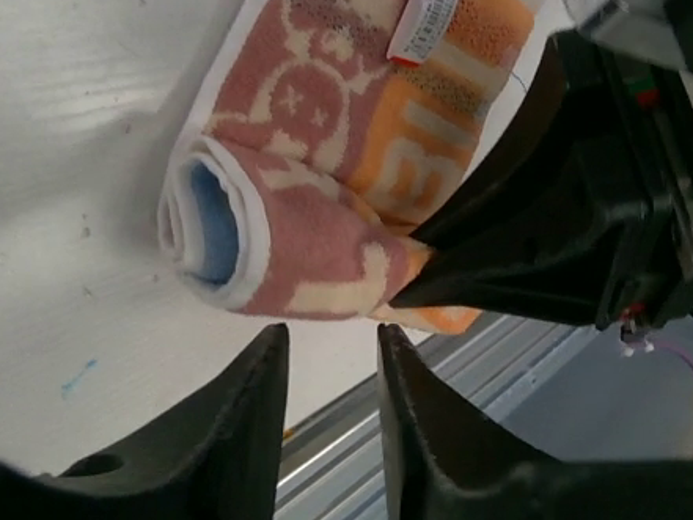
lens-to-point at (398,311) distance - 0.25 metres
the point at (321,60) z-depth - 0.22 metres
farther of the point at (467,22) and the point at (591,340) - The point at (591,340)
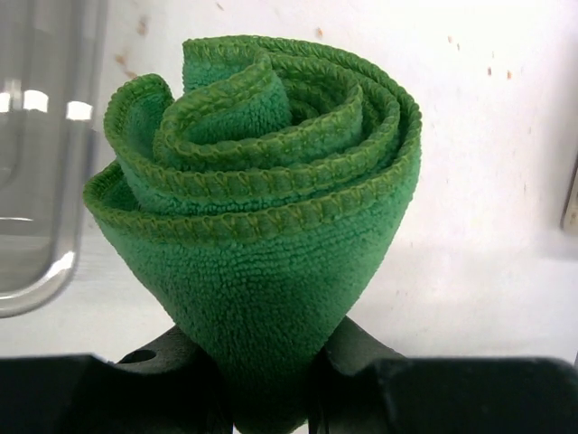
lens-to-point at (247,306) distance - 0.07 metres
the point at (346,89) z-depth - 0.08 metres
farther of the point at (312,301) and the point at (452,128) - The point at (452,128)
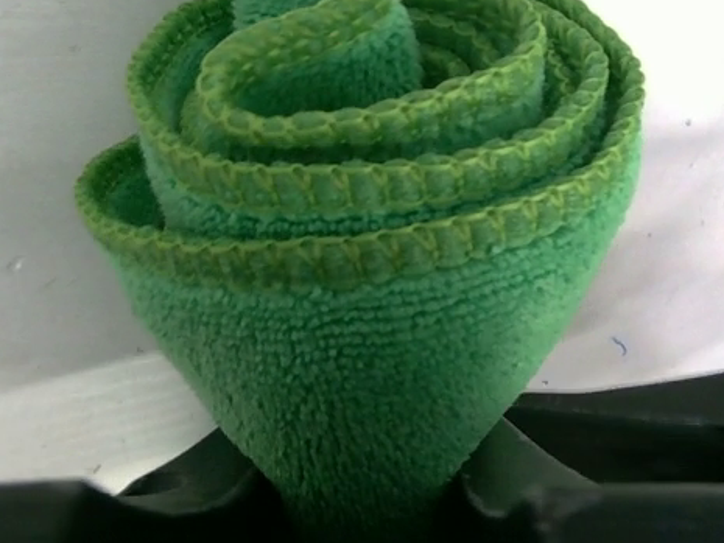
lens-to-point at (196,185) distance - 0.07 metres
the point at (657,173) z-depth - 0.20 metres
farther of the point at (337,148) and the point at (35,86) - The point at (35,86)
